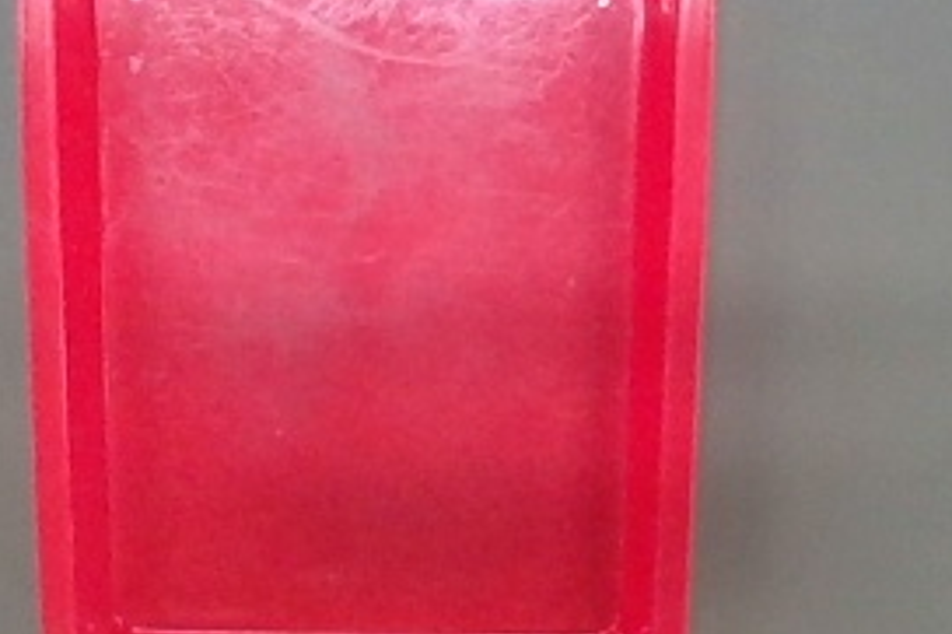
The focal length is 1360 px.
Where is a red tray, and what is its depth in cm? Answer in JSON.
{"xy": [365, 148], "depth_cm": 55.4}
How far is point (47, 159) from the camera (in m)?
0.528
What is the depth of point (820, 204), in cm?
55.6
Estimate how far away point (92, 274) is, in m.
0.556
